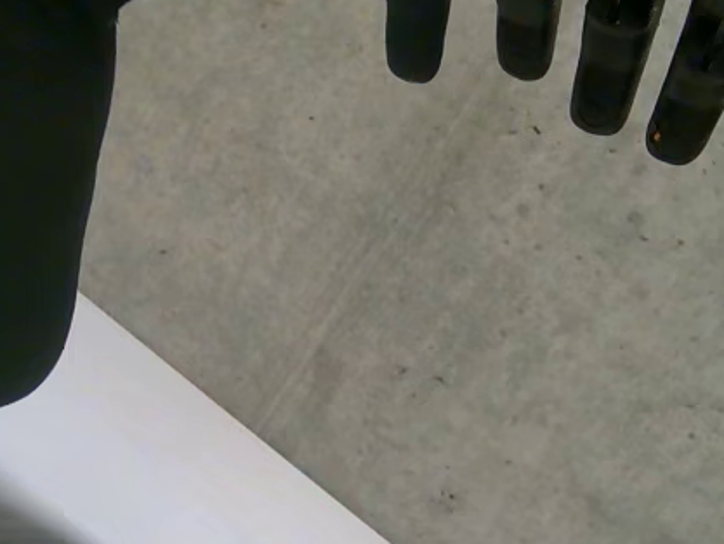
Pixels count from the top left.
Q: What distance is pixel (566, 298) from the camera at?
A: Pixel (566, 298) sits about 650 mm away.
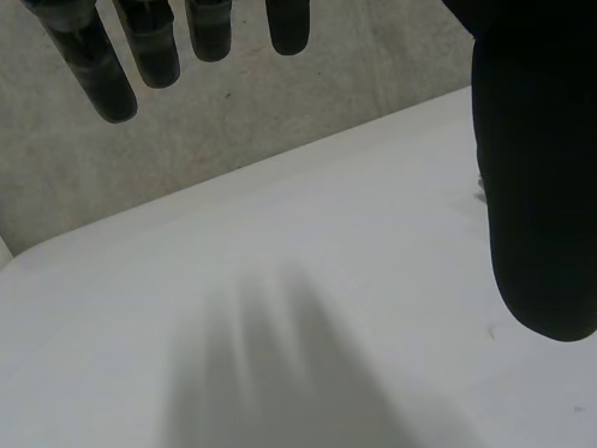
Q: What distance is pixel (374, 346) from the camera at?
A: Pixel (374, 346) sits about 224 mm away.
